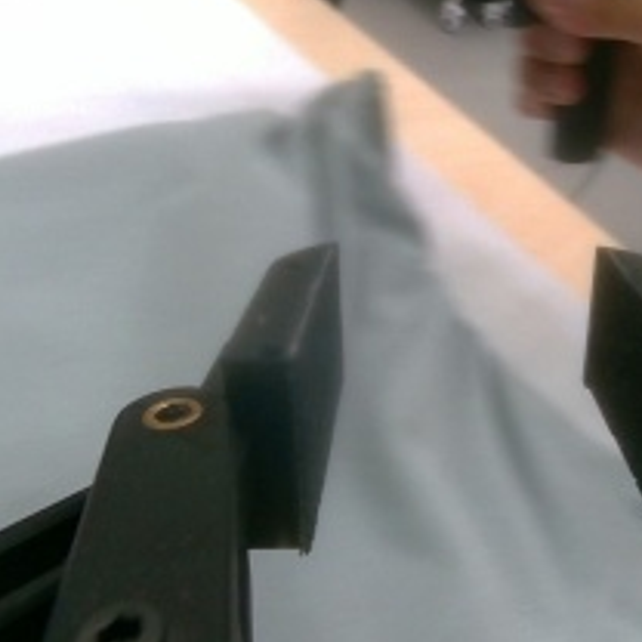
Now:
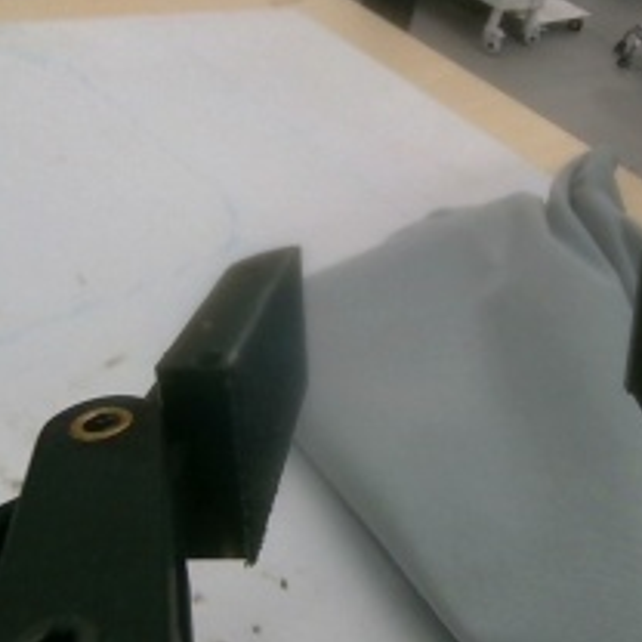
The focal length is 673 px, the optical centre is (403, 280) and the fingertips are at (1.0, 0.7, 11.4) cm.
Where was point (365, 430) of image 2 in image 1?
out of view
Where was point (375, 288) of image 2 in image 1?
[43, 189]
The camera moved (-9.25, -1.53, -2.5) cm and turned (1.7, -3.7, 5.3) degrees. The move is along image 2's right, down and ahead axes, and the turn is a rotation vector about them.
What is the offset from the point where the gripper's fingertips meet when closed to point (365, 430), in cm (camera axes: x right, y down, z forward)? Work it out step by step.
Match in image 1: out of view, so can't triangulate
Depth ~ 20.7 cm
Right of the camera = (x - centre x) * depth / focal length = (365 - 403) * 20.7 / 673 = -1.2 cm
Down from the camera = (y - centre y) * depth / focal length = (430 - 280) * 20.7 / 673 = 4.6 cm
From the fingertips = (right, down, depth) - fingertips = (-1.2, 4.6, 20.7) - (1.0, 0.7, 11.4) = (-2.2, 3.9, 9.3) cm
If I closed now, would that point be between the fingertips? no
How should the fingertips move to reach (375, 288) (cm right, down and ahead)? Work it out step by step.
Match in image 1: (43, 189)
Lens distortion: small
Corrected for the turn = (43, 189) rotated by (-1.7, 3.7, -5.3) degrees = (92, 242)
Disparity in x = 92 - 375 = -283 px
Pixels from centre = 92 - 403 = -311 px
Depth = (focal length * move right - pixels from centre * move ahead) / disparity = (673 * (-9.25) - (-311) * (-2.5)) / (-283) = (-6225.25 - 777.5) / (-283) = -7002.75 / (-283) = 24.7 cm
Right of the camera = (x - centre x) * depth / focal length = (375 - 403) * 24.7 / 673 = -1.0 cm
Down from the camera = (y - centre y) * depth / focal length = (288 - 280) * 24.7 / 673 = 0.3 cm
From the fingertips = (right, down, depth) - fingertips = (-1.0, 0.3, 24.7) - (1.0, 0.7, 11.4) = (-2.0, -0.4, 13.3) cm
If I closed now, would that point be between the fingertips? no
